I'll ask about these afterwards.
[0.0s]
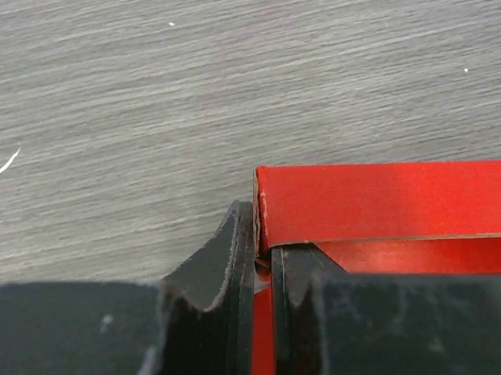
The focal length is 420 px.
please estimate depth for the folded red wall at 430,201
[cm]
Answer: About 10.4 cm.
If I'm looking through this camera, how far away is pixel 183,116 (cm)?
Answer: About 20.7 cm.
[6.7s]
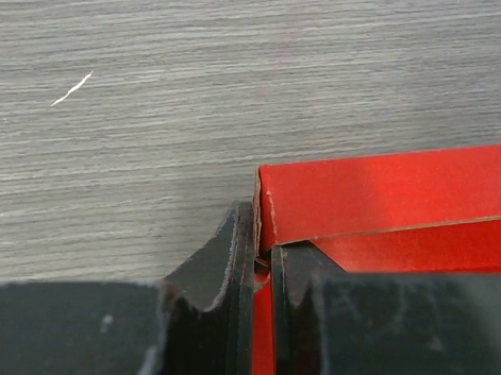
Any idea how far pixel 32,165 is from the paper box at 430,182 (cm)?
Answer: About 17.9 cm.
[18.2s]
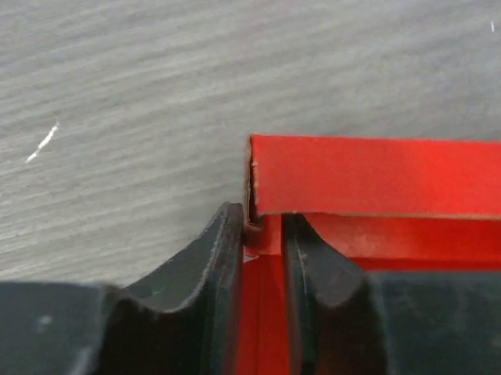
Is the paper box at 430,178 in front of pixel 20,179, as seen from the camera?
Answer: Yes.
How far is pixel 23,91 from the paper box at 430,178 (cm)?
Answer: About 21.1 cm.
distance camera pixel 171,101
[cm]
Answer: About 21.3 cm.
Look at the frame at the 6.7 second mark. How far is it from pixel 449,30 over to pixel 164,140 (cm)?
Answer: About 15.9 cm.
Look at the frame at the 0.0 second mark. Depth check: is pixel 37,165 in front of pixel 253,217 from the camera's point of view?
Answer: No.
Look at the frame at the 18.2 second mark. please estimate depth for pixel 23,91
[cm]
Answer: About 22.4 cm.
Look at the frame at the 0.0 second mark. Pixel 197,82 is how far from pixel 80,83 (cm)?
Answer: About 6.1 cm.
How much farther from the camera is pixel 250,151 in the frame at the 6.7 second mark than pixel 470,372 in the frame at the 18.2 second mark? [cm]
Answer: 17.1 cm.
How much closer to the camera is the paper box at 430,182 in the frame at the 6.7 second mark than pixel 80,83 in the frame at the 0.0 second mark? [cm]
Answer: 11.0 cm.
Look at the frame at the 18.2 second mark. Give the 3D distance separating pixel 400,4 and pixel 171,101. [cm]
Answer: About 12.7 cm.
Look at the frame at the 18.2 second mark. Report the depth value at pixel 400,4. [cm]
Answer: About 20.4 cm.
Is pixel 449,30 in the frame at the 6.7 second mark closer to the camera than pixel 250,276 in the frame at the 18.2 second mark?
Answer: No.
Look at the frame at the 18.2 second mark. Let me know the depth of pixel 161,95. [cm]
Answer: About 21.4 cm.
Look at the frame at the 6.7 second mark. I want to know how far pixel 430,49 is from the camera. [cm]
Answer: About 20.9 cm.
